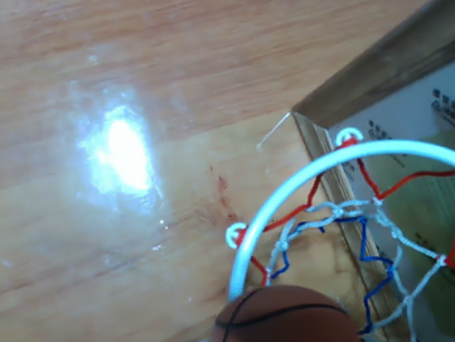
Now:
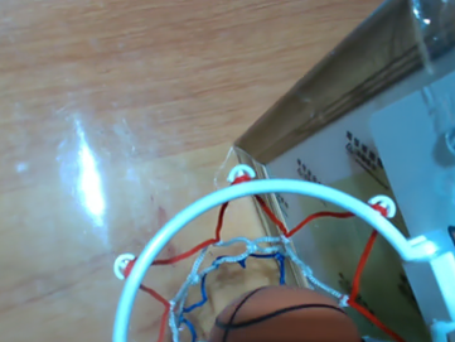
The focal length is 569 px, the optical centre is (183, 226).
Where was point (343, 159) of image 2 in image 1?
[428, 118]
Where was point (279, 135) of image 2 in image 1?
[349, 98]
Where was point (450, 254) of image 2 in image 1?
out of view
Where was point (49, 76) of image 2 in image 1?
[103, 51]
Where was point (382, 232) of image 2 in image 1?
out of view
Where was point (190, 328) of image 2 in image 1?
hidden
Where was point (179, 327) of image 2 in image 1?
hidden
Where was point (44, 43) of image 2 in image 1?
[96, 18]
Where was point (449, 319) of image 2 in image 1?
out of view
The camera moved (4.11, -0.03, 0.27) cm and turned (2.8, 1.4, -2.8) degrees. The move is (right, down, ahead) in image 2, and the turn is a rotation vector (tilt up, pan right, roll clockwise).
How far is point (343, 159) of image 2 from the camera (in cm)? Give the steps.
In image 1: (428, 118)
Lens distortion: small
With the camera's turn undone = (428, 118) rotated by (-2.8, -1.4, 2.8) degrees = (414, 159)
Parallax in x = 414 - 343 = 71 px
Pixels from centre = 414 - 183 = 231 px
Depth = (focal length * move right - pixels from centre * move ahead) / parallax = (569 * 4.11 - 231 * 0.27) / 71 = (2338.59 - 62.37) / 71 = 2276.22 / 71 = 32.1 cm
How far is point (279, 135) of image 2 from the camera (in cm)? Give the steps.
In image 1: (349, 98)
Lens distortion: small
With the camera's turn undone = (349, 98) rotated by (-2.8, -1.4, 2.8) degrees = (338, 135)
Parallax in x = 338 - 279 = 59 px
Pixels from centre = 338 - 183 = 155 px
Depth = (focal length * move right - pixels from centre * move ahead) / parallax = (569 * 4.11 - 155 * 0.27) / 59 = (2338.59 - 41.85) / 59 = 2296.74 / 59 = 38.9 cm
